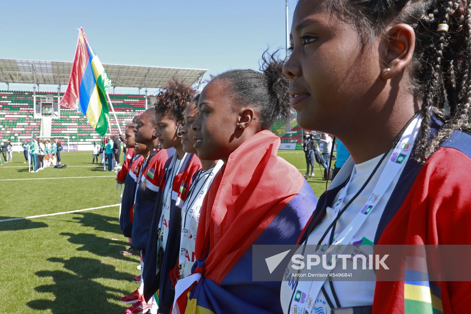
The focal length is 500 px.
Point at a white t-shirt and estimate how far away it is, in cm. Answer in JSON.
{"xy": [360, 238], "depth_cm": 94.4}
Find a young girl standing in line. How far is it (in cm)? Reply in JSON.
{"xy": [170, 195], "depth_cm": 199.4}
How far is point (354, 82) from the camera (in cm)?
97.7
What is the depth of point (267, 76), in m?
1.657
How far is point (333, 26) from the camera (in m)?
0.987
